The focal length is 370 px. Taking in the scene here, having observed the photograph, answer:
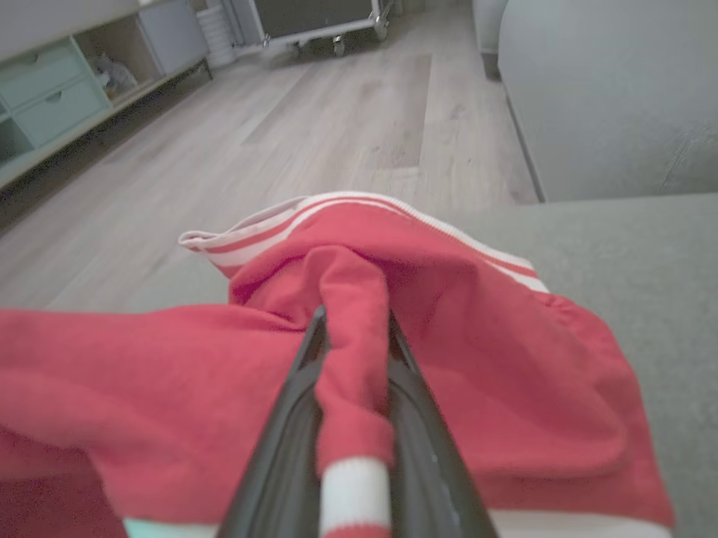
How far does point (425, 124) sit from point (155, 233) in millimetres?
961

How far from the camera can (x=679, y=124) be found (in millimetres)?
366

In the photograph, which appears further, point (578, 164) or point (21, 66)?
point (21, 66)

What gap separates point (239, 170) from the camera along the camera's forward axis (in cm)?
132.3

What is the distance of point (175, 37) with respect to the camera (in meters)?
2.129

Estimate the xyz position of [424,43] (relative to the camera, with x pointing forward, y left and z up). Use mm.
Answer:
(2085, -366, 1262)

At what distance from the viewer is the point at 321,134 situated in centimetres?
141.3

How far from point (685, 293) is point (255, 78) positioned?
8.240ft

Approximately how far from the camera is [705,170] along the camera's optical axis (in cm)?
34.3

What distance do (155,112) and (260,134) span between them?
3.547 feet

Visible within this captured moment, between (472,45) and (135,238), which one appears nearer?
(135,238)

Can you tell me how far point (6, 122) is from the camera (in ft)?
4.388

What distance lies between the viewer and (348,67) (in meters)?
2.024

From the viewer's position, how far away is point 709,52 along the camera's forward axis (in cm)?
42.3

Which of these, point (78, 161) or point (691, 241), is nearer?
point (691, 241)

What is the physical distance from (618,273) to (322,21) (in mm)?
2418

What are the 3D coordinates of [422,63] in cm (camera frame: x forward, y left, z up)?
(183.1, -31.1, 100.8)

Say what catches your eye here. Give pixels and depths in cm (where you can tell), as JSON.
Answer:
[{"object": "red garment", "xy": [473, 359]}, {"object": "wooden floor", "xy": [293, 127], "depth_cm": 152.9}]
